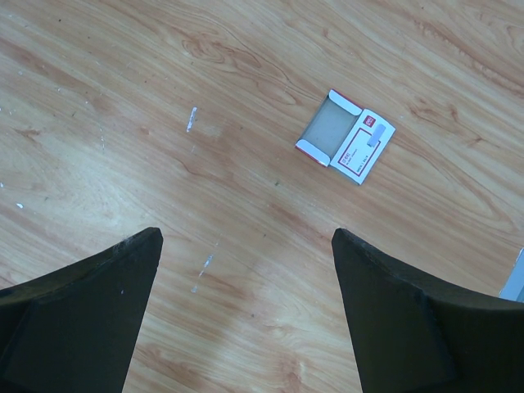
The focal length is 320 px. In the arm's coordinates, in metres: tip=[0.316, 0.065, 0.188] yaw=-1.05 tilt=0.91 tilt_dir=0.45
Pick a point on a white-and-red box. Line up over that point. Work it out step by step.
White-and-red box: pixel (346, 137)
Going straight down, the gripper lands at: (238, 220)
Error right in the picture ≈ 0.108 m
Error up in the picture ≈ 0.083 m
Picture right, in the arm's axes = (cos(yaw), sin(yaw)) = (cos(-1.05), sin(-1.05)) = (0.498, -0.867)
Picture up, in the arm's axes = (-sin(yaw), cos(yaw)) = (0.867, 0.498)
Move = error right × picture right + error up × picture up = 0.108 × (0.498, -0.867) + 0.083 × (0.867, 0.498) = (0.126, -0.052) m
Goal = tip + move = (0.316, 0.065) + (0.126, -0.052) = (0.442, 0.013) m
Length of the move = √(0.126² + (-0.052)²) = 0.136 m
Lined up before the move (within 0.02 m)? 0.136 ≥ 0.02, so no
